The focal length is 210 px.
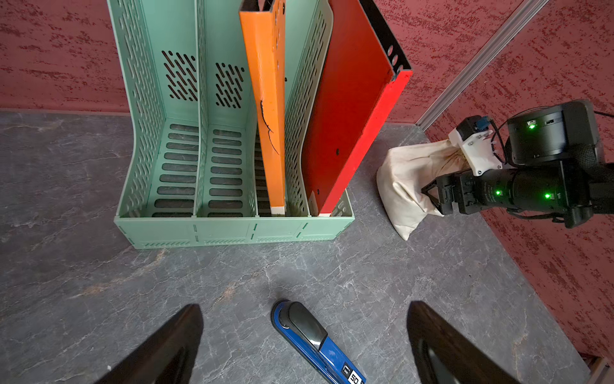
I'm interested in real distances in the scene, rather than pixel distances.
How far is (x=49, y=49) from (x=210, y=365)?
19.58 inches

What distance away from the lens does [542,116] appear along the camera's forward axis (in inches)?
10.03

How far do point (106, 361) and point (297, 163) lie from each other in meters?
0.348

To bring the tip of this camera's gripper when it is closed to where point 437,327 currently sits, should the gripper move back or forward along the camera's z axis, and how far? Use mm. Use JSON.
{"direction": "back", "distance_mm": 19}

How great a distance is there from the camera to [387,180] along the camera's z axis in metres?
0.479

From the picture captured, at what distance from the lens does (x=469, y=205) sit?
362mm

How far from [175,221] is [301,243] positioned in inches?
8.33

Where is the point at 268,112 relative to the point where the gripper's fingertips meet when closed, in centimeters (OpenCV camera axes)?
(-3.1, -11.2, 8.5)

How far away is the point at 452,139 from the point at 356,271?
0.947 feet

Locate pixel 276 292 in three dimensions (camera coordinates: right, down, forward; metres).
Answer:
(-0.045, 0.153, 0.345)

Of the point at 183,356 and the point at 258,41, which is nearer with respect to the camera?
the point at 183,356

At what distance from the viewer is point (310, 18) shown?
33.9cm

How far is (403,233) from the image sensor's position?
0.485m

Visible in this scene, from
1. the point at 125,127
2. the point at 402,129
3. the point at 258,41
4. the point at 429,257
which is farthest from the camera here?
the point at 402,129

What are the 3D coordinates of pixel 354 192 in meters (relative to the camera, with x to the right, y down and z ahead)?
(0.118, 0.003, 0.515)

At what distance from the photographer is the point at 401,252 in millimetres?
471

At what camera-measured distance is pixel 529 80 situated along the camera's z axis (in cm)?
56.9

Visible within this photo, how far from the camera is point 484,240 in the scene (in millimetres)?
585

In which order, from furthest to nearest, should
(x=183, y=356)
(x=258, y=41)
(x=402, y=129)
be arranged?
1. (x=402, y=129)
2. (x=258, y=41)
3. (x=183, y=356)

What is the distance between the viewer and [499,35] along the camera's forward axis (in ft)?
1.945

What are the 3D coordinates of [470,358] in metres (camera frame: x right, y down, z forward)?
(0.049, 0.046, 0.063)

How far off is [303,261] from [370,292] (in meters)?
0.137

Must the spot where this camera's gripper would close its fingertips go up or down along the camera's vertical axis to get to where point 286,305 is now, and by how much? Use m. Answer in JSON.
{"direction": "down", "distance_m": 0.099}

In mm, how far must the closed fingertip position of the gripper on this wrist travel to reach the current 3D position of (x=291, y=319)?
212

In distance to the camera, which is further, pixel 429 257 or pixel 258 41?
pixel 429 257

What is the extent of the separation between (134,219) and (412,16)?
627 mm

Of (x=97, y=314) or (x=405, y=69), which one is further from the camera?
(x=97, y=314)
